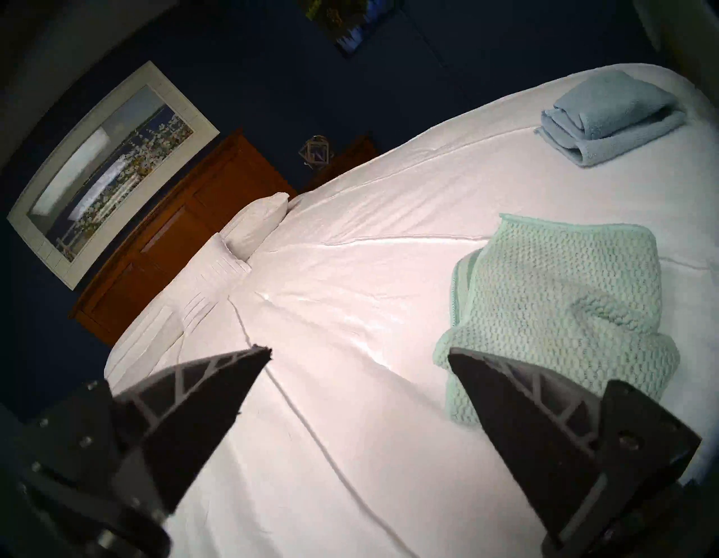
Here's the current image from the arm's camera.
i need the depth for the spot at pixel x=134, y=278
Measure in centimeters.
Around 151.8 centimeters.

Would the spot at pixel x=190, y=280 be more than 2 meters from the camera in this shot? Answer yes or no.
no

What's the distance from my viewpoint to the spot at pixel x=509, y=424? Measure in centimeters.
Roughly 7.5 centimeters.

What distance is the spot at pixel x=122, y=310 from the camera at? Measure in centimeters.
147.4 centimeters or so.

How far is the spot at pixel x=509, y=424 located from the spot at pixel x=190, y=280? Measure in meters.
About 1.210 meters.

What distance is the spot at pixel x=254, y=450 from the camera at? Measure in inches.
Its depth is about 10.3 inches.

